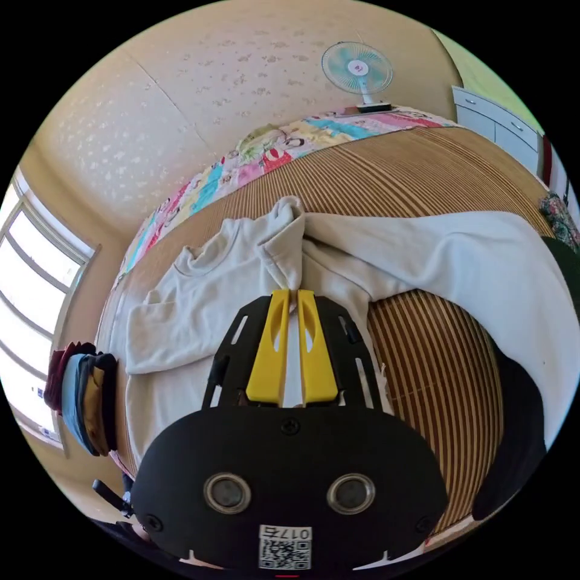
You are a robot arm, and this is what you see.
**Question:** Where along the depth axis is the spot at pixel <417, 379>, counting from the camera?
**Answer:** 4.9 inches.

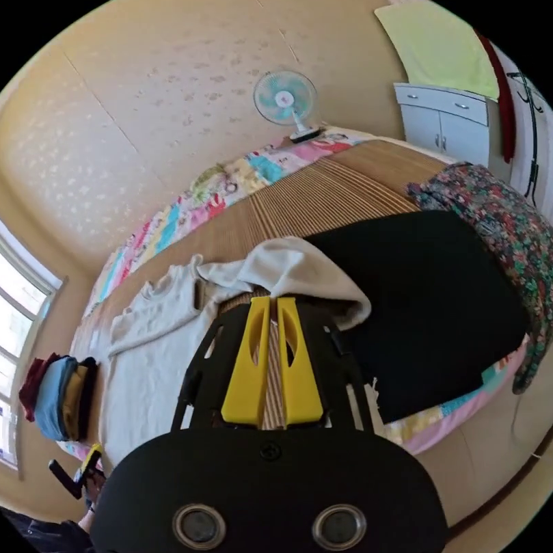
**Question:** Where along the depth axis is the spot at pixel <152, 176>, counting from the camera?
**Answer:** 48.9 inches.

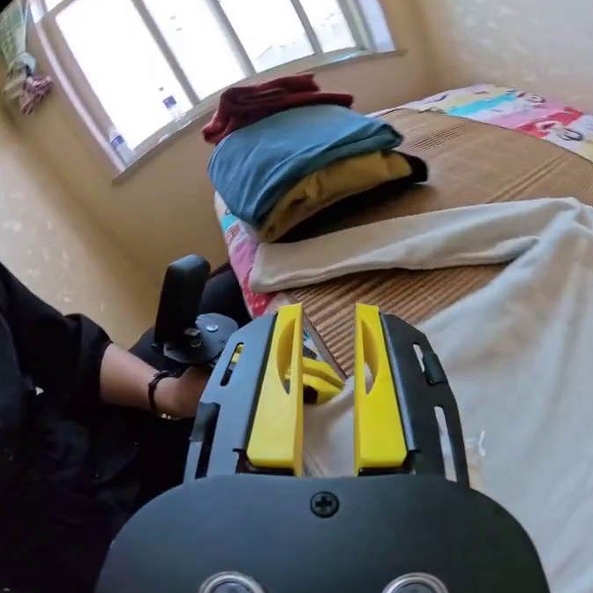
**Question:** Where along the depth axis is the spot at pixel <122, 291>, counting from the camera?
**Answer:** 44.7 inches.

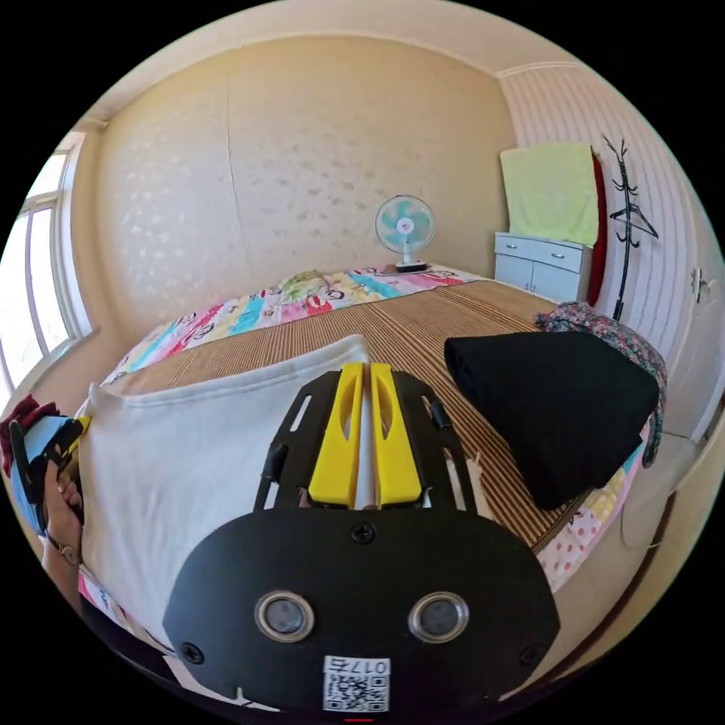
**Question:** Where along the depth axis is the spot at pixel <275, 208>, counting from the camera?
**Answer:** 44.0 inches.

